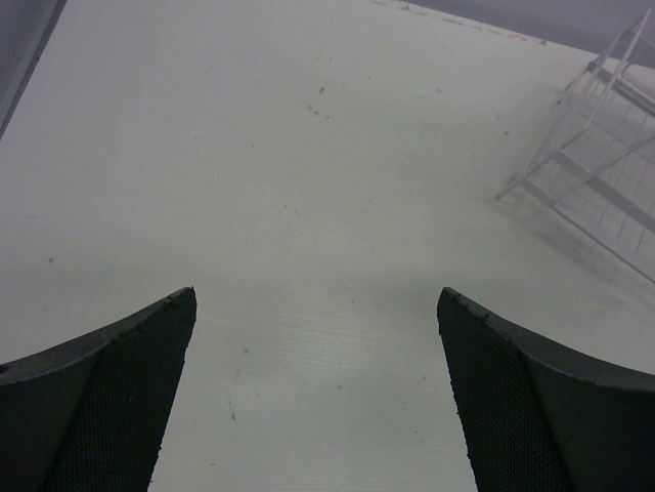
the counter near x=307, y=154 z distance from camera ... 453 mm
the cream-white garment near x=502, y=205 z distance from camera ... no cream-white garment in this image
